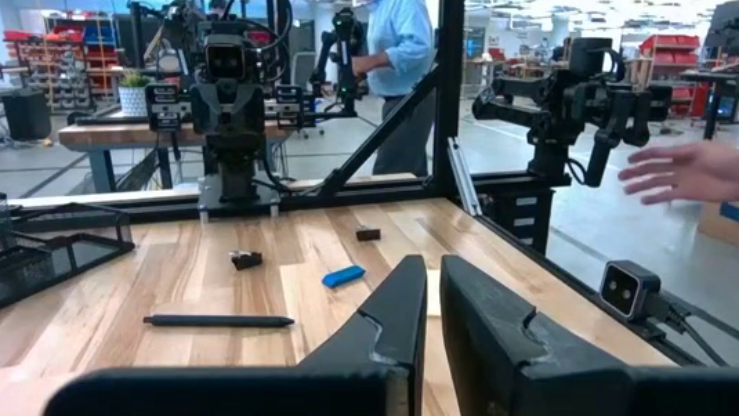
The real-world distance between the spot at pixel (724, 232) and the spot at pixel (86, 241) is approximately 3.35 metres.
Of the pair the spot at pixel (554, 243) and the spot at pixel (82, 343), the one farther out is the spot at pixel (554, 243).
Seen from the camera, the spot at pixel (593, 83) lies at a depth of 0.74 metres.
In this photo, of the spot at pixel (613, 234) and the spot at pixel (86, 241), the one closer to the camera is the spot at pixel (86, 241).
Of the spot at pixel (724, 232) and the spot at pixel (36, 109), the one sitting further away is the spot at pixel (36, 109).
